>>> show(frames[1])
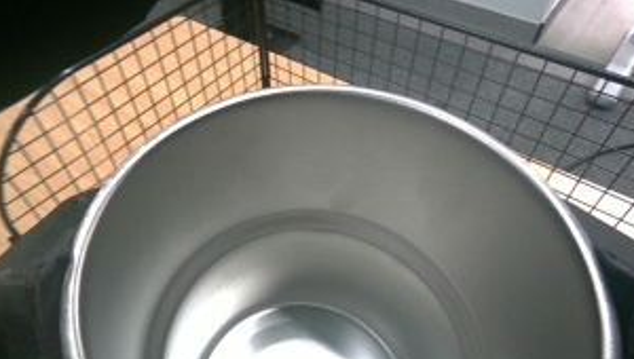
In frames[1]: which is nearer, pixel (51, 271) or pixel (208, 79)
pixel (51, 271)
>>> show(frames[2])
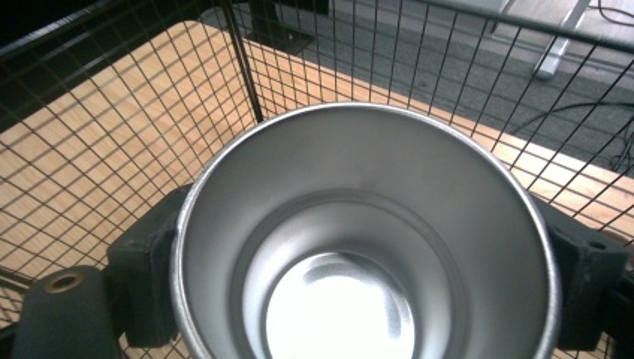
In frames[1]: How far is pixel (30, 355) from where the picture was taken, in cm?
approximately 6.1 cm
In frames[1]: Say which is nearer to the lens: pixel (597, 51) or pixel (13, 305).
pixel (13, 305)
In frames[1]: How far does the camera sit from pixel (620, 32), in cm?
approximately 165.3 cm
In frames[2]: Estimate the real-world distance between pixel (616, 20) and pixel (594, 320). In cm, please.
approximately 197.0 cm
